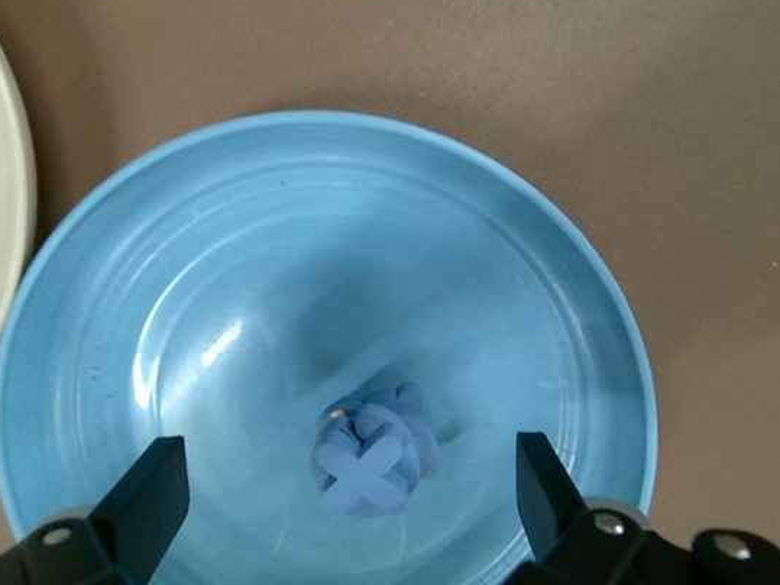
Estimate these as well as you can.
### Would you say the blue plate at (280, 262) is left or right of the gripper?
left

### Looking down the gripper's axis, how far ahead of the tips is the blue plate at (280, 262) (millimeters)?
25

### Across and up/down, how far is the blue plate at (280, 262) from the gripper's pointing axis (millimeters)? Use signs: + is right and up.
-24, 50

